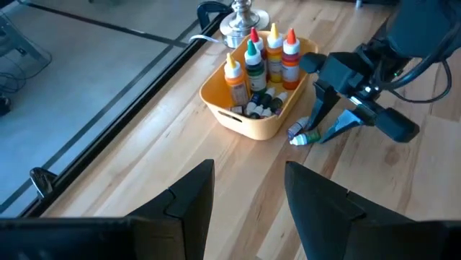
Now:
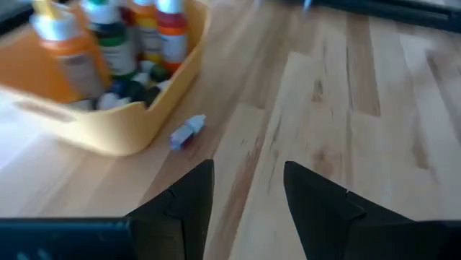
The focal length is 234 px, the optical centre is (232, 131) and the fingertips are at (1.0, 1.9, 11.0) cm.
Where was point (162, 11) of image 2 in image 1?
[286, 53]
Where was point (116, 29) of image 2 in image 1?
[259, 67]
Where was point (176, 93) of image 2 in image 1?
[292, 103]
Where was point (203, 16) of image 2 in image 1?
[311, 49]
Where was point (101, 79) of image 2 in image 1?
[247, 94]
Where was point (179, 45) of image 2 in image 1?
[295, 71]
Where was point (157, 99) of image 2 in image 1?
[282, 110]
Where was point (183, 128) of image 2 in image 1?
[296, 125]
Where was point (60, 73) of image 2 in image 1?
[230, 92]
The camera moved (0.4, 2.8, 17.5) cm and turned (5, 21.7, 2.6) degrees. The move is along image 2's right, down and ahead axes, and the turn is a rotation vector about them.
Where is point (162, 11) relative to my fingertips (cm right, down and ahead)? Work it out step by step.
Match in image 1: (286, 53)
Lens distortion: small
With the camera's turn undone = (286, 53) rotated by (-5, -21.7, -2.6) degrees = (193, 76)
Parallax in y = 76 − 11 = 65 px
Pixels from centre = 76 − 131 = -55 px
Depth = (focal length × move down − pixels from centre × move ahead) ÷ parallax = (234 × 2.8 − (-55) × 17.5) ÷ 65 = (655.2 − (-962.5)) ÷ 65 = 1617.7 ÷ 65 = 24.9 cm
Right of the camera = (x − centre x) × depth ÷ focal length = (162 − 232) × 24.9 ÷ 234 = -7.4 cm
Down from the camera = (y − centre y) × depth ÷ focal length = (11 − 131) × 24.9 ÷ 234 = -12.8 cm
Offset = (right, down, depth) − fingertips = (-7.4, -12.8, 24.9) − (1.0, 1.9, 11.0) = (-8.4, -14.7, 13.9) cm
Would closing now pinch that exact spot? no
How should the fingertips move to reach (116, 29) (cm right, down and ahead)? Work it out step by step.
Match in image 1: (259, 67)
Lens distortion: small
With the camera's turn undone = (259, 67) rotated by (-5, -21.7, -2.6) degrees = (167, 88)
Parallax in y = 88 − 29 = 59 px
Pixels from centre = 88 − 131 = -43 px
Depth = (focal length × move down − pixels from centre × move ahead) ÷ parallax = (234 × 2.8 − (-43) × 17.5) ÷ 59 = (655.2 − (-752.5)) ÷ 59 = 1407.7 ÷ 59 = 23.9 cm
Right of the camera ≈ -12.0 cm
Down from the camera ≈ -10.5 cm
Offset = (right, down, depth) − fingertips = (-12.0, -10.5, 23.9) − (1.0, 1.9, 11.0) = (-13.0, -12.4, 12.9) cm
Would closing now pinch that exact spot? no
